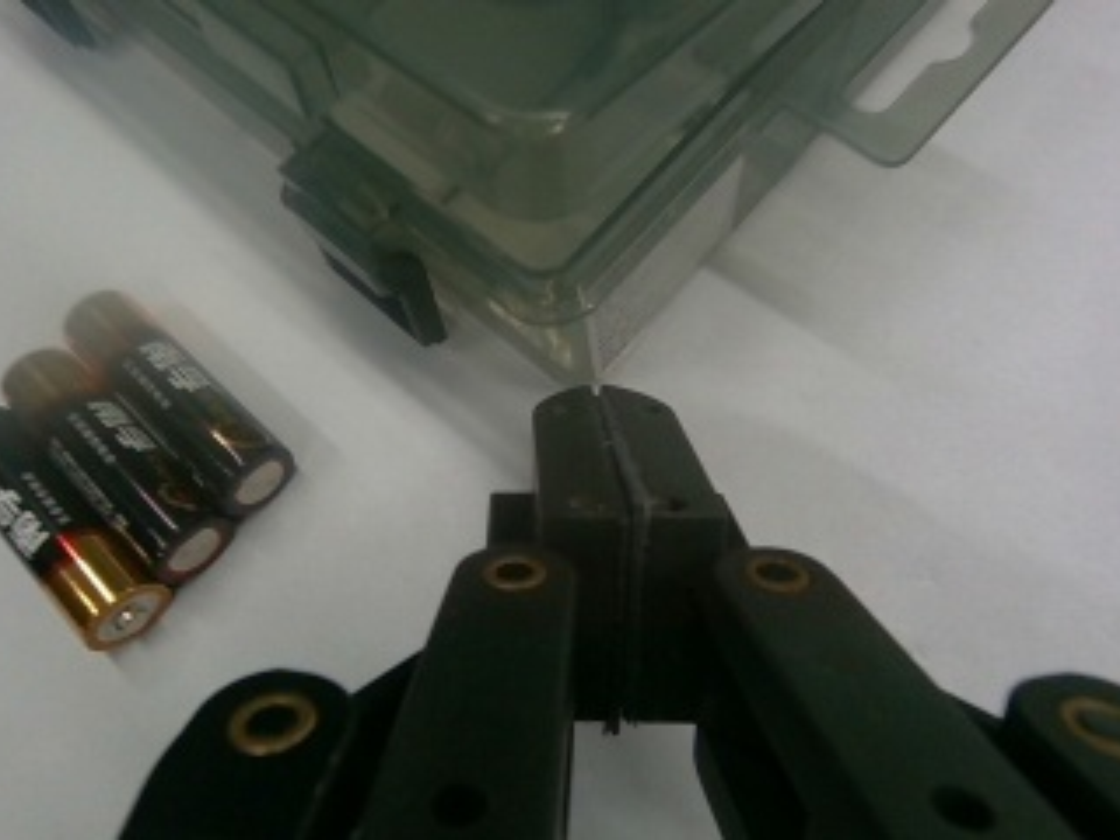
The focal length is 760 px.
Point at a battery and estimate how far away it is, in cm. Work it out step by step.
Pixel: (82, 561)
Opposite edges: (18, 554), (79, 501)
Span in the image = sqrt((79 - 18)^2 + (554 - 501)^2) = 81 px
Real span ≈ 1.2 cm
Depth = focal length * real span / span in the image = 760 * 1.2 / 81 = 11.3 cm
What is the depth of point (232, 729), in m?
0.06
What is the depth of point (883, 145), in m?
0.10
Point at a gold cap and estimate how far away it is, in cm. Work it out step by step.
Pixel: (110, 596)
Opposite edges: (64, 554), (143, 633)
Span in the image = sqrt((143 - 64)^2 + (633 - 554)^2) = 112 px
Real span ≈ 1.7 cm
Depth = focal length * real span / span in the image = 760 * 1.7 / 112 = 11.5 cm
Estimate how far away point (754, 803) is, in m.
0.07
